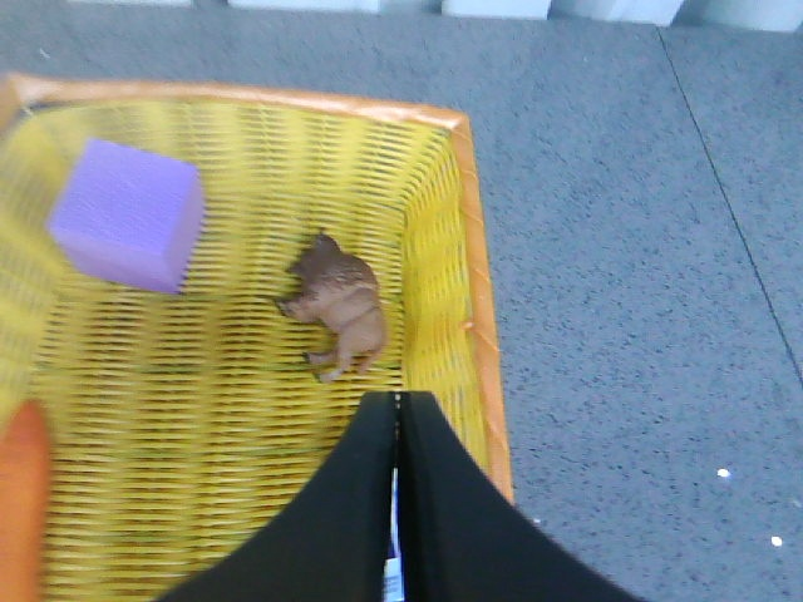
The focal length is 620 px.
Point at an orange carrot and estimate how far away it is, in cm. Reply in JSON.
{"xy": [26, 442], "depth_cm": 31.7}
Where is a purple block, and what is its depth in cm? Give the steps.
Location: (127, 216)
Edge pixels: (109, 280), (144, 152)
Size in pixels = √((144 − 109)² + (280 − 152)²) = 133 px
True size ≈ 7.9 cm
Depth = focal length × true size / size in pixels = 620 × 7.9 / 133 = 36.8 cm
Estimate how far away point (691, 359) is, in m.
0.417
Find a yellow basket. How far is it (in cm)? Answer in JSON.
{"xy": [191, 417], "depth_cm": 35.4}
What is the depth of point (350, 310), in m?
0.369
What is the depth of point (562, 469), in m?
0.372
